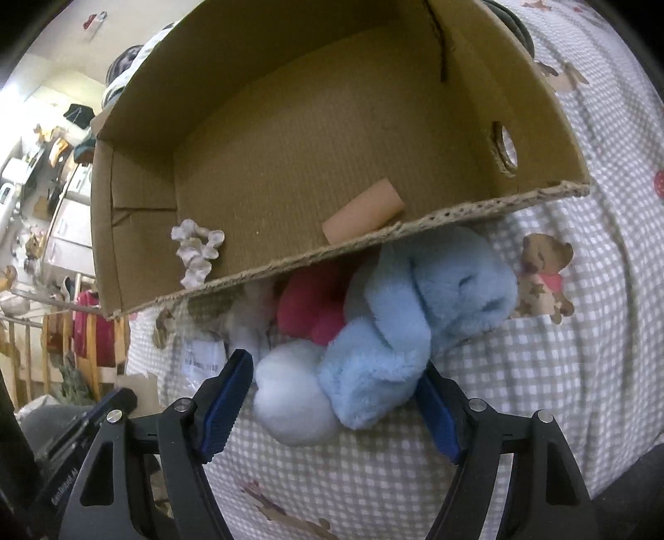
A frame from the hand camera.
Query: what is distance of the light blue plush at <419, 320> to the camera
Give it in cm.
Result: I'd say 7.5cm.
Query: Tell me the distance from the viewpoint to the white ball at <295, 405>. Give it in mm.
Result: Looks like 82mm.
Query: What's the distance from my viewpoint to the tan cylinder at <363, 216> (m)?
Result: Roughly 0.142m.
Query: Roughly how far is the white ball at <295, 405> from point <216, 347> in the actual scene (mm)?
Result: Straight line: 98mm.
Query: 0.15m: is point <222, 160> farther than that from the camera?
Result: Yes
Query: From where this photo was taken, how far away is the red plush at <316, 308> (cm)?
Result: I'd say 12.8cm.
